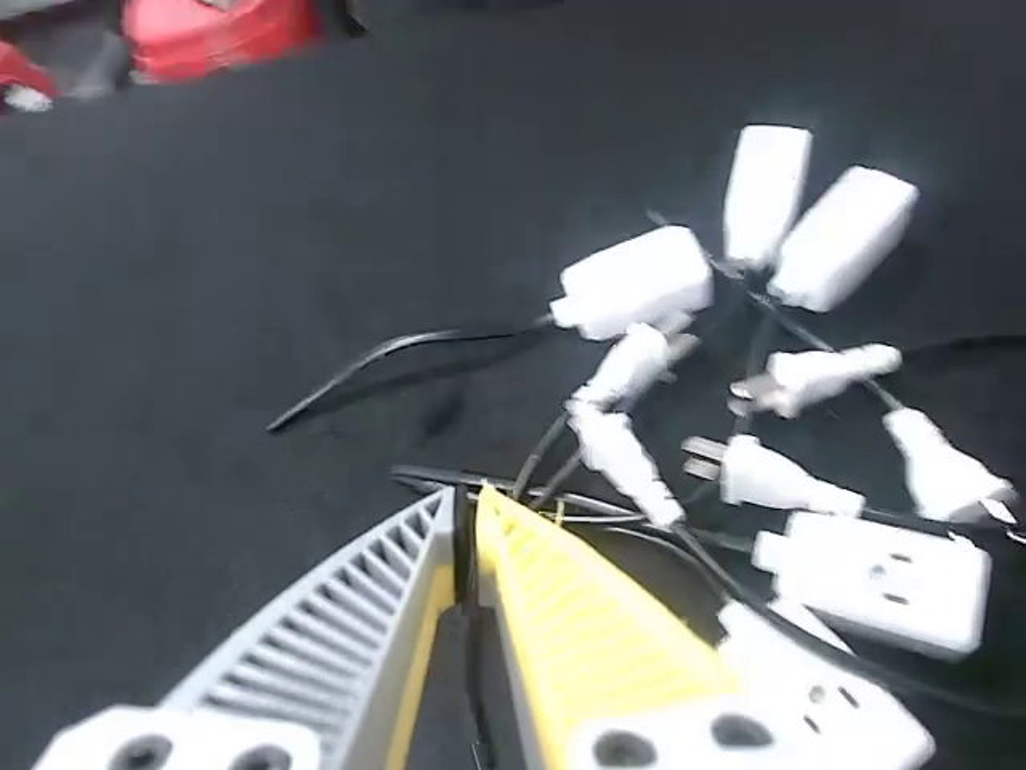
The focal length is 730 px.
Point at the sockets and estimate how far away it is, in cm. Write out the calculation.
Pixel: (872, 581)
Opposite edges: (860, 636), (879, 525)
Size in pixels = √((879 − 860)² + (636 − 525)²) = 113 px
Physical size ≈ 3.0 cm
Depth = focal length × physical size ÷ size in pixels = 730 × 3.0 ÷ 113 = 19.4 cm
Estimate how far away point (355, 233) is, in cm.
30.8
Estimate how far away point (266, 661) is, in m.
0.08
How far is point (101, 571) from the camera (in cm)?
27.3
